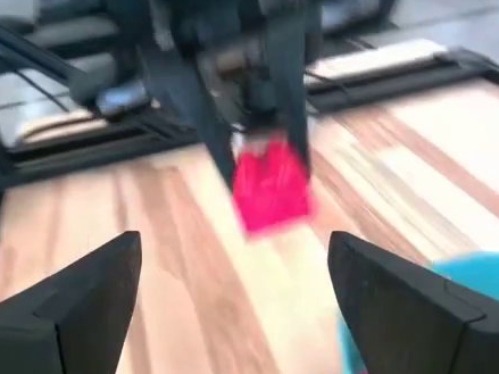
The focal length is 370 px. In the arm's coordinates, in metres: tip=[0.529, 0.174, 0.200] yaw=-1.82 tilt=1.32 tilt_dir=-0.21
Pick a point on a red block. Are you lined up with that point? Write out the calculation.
Red block: pixel (273, 199)
Going straight down, the gripper lands: below the image
Error right in the image ≈ 0.018 m
Error up in the image ≈ 0.051 m
Image right, in the arm's axes = (cos(yaw), sin(yaw)) = (cos(-1.82), sin(-1.82)) = (-0.247, -0.969)
Image up, in the arm's axes = (-sin(yaw), cos(yaw)) = (0.969, -0.247)
Move = error right * image right + error up * image up = 0.018 * (-0.247, -0.969) + 0.051 * (0.969, -0.247) = (0.045, -0.030) m
New position = tip + move = (0.529, 0.174) + (0.045, -0.030) = (0.574, 0.144) m
Distance to move = sqrt(0.045^2 + (-0.030)^2) = 0.054 m
Lined up (within 0.02 m)? 0.054 >= 0.02, so no
